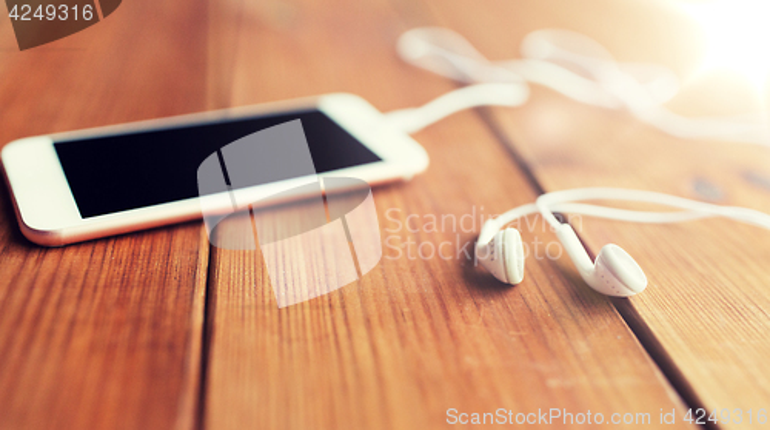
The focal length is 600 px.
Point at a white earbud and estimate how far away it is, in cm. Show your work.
Pixel: (604, 267)
Opposite edges: (556, 235), (642, 290)
Apparent size = √((642 - 556)² + (290 - 235)²) = 102 px
True size ≈ 2.7 cm
Distance = focal length · true size / apparent size = 600 · 2.7 / 102 = 15.9 cm
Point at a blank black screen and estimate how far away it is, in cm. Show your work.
Pixel: (180, 161)
Opposite edges: (66, 176), (359, 142)
Apparent size = √((359 - 66)² + (176 - 142)²) = 295 px
True size ≈ 9.8 cm
Distance = focal length · true size / apparent size = 600 · 9.8 / 295 = 19.9 cm
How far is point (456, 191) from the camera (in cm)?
20.8
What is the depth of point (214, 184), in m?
0.19
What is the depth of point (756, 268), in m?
0.18
